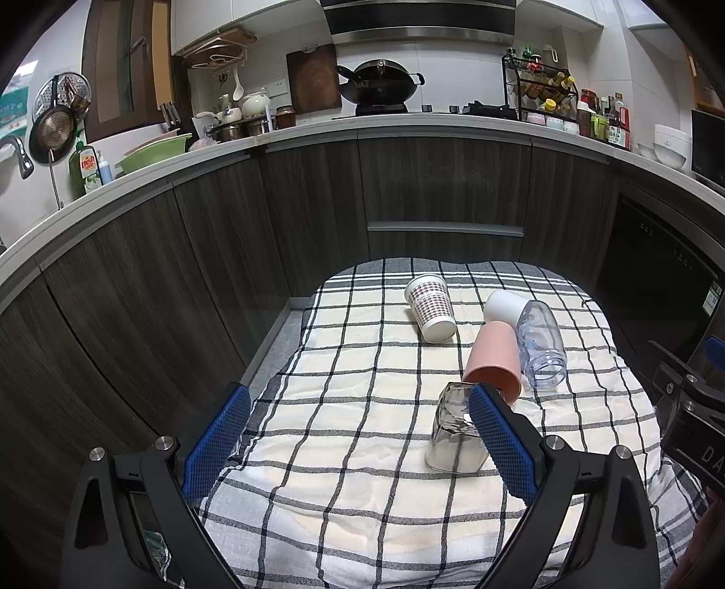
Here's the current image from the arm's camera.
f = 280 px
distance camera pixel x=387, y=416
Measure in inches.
That's 12.6 in.
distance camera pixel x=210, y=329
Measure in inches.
That's 29.1 in.
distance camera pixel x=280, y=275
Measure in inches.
That's 46.0 in.
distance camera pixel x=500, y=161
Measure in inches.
That's 29.7 in.
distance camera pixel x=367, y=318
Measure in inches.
That's 18.7 in.
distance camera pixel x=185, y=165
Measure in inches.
That's 21.4 in.
